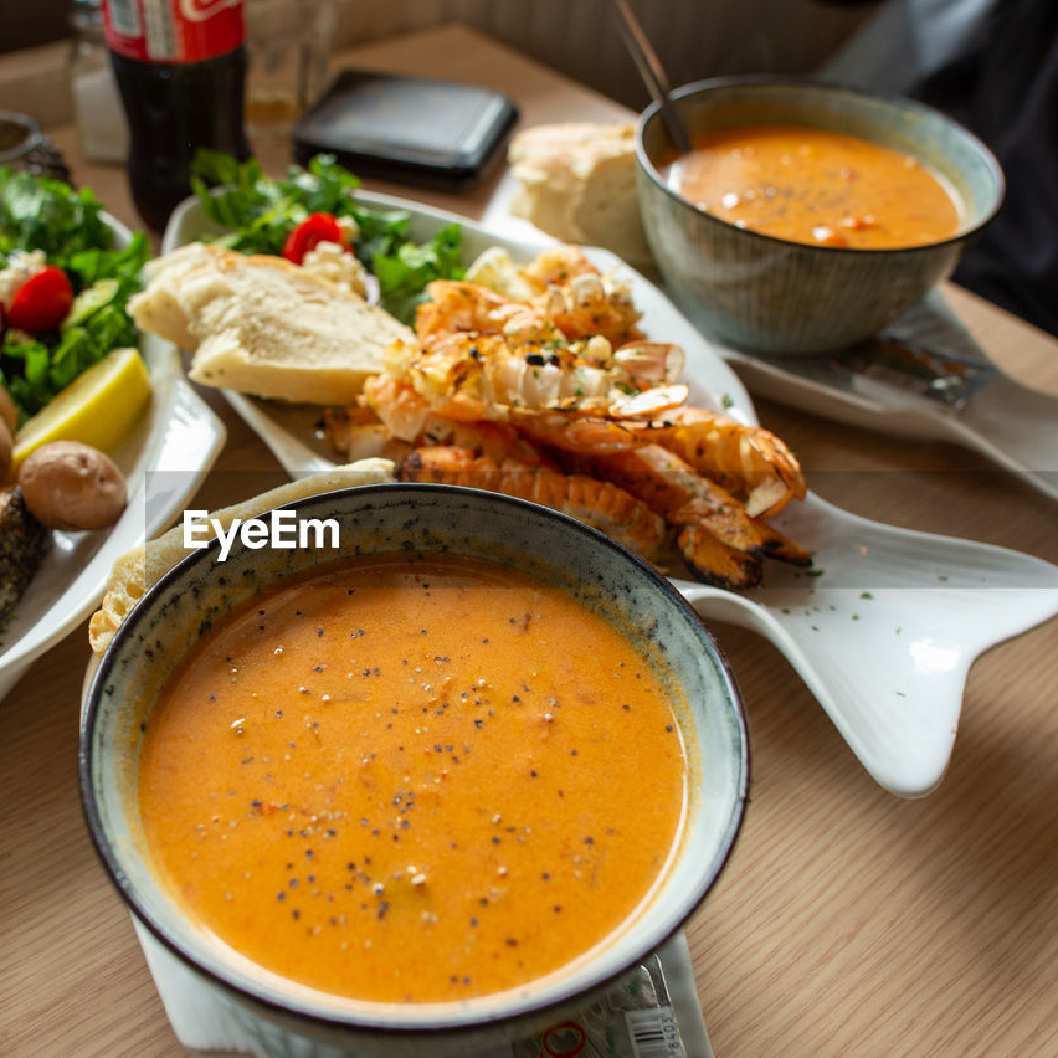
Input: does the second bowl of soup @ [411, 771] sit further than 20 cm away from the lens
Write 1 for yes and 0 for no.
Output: 1
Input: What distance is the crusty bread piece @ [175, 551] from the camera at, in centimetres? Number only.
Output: 29.6
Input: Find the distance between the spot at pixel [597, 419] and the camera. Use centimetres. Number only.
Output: 35.7
